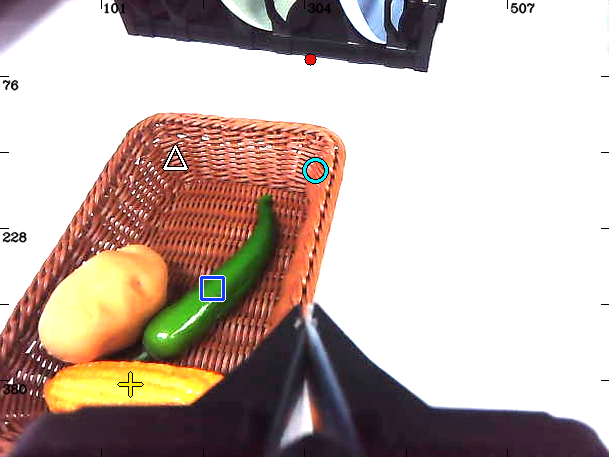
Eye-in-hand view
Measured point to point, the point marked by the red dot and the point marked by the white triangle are 0.235 m apart.
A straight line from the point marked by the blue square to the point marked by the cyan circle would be 0.135 m long.
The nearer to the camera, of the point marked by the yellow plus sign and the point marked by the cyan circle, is the point marked by the yellow plus sign.
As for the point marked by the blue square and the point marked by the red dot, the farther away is the point marked by the red dot.
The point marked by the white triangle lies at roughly 0.432 m from the camera.
